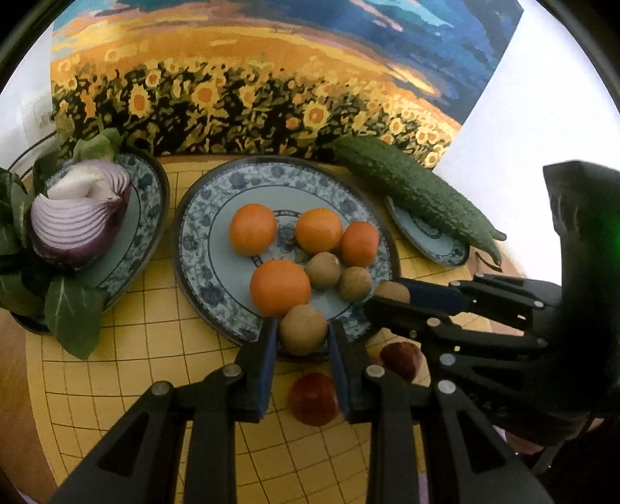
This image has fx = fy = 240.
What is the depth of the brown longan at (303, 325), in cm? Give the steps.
Physical span ≈ 2.6 cm
Edges: (303, 304), (303, 356)
Span in the image = 356 − 304 = 52 px
Depth = focal length × physical span ÷ span in the image = 240 × 2.6 ÷ 52 = 12.0 cm
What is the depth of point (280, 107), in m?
0.19
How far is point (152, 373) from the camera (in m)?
0.11
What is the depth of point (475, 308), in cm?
12.5
